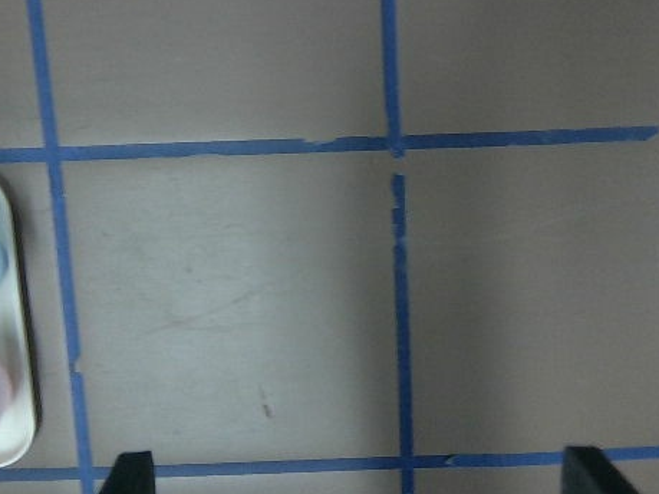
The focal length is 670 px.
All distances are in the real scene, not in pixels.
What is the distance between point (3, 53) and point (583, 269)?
0.436m

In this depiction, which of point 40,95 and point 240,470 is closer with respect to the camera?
point 40,95

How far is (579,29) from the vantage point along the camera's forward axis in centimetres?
45.7

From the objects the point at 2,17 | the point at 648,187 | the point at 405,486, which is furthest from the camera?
the point at 405,486

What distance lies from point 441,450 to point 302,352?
0.129m

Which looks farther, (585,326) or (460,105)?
(585,326)

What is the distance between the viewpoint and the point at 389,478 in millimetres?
511

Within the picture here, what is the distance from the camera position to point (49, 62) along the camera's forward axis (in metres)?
0.449

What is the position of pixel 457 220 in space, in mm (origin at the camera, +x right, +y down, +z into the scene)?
(91, -19, 478)

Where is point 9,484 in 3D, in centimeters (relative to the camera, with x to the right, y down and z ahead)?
(-24.3, 18.1, 50.3)

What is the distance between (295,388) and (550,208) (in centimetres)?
22.6

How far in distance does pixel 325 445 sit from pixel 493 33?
32.1cm

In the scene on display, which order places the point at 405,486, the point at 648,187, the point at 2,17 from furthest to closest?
the point at 405,486
the point at 648,187
the point at 2,17

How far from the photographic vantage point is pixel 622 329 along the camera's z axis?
1.628ft

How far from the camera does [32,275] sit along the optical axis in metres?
0.475

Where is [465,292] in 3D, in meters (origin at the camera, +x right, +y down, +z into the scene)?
(0.098, 0.033, 0.488)

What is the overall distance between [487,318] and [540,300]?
40mm

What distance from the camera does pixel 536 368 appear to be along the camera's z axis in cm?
50.0

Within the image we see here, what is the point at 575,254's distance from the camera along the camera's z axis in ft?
1.591

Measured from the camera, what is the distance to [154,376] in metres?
0.492

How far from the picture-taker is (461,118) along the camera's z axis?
465 mm

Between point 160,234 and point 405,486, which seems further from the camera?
point 405,486

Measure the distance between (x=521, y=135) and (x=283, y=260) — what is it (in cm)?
18.9
